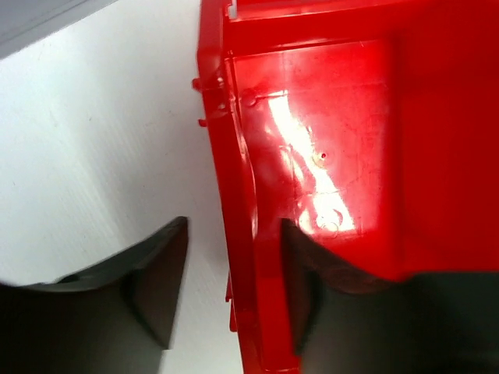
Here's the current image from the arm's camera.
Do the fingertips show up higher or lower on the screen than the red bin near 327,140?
lower
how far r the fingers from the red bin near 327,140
around 83 millimeters
